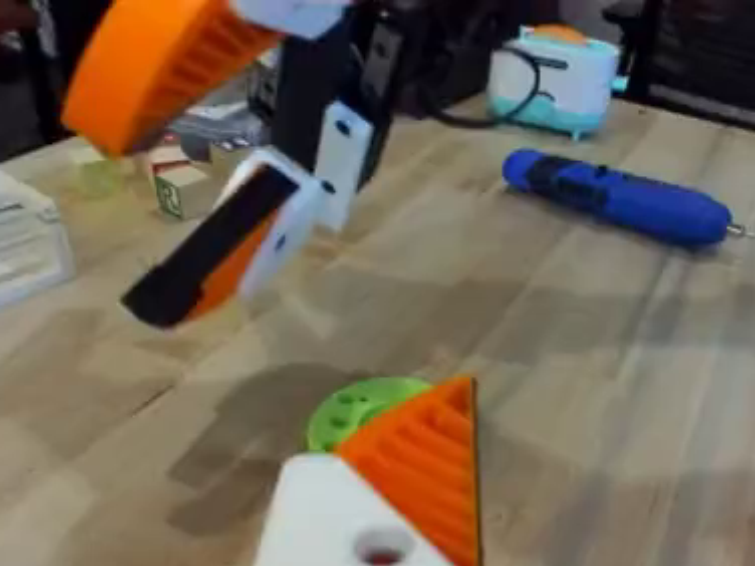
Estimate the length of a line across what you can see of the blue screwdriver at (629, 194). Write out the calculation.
Real span ~ 4.2 cm
Endpoints: (620, 223), (636, 176)
Span in pixels = sqrt((636 - 620)**2 + (223 - 176)**2) = 50 px
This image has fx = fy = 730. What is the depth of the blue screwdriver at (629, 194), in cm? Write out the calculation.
Distance from the camera = focal length * real span / span in pixels = 730 * 4.2 / 50 = 61.3 cm
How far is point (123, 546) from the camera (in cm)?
32.8
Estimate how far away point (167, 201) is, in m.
0.566
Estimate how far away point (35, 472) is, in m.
0.356
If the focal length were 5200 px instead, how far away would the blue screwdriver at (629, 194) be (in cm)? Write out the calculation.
Distance from the camera = focal length * real span / span in pixels = 5200 * 4.2 / 50 = 436.8 cm
